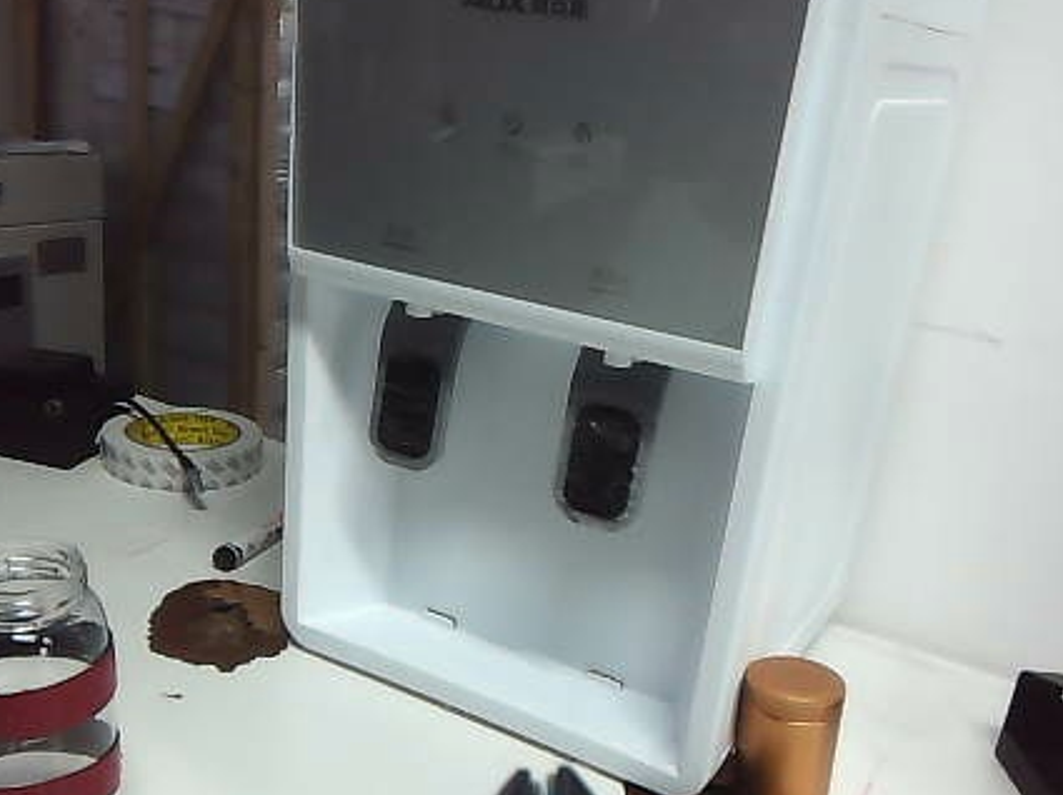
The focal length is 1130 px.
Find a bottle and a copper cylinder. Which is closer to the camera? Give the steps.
Bottle: pixel (21, 663), depth: about 40.3 cm
Copper cylinder: pixel (789, 726), depth: about 51.8 cm
Comparison: 40.3 < 51.8
Closer to the camera: bottle
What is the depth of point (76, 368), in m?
0.884
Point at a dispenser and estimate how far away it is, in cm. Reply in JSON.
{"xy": [621, 151], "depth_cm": 43.7}
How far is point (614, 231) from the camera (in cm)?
44.8
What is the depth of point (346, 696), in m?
0.591
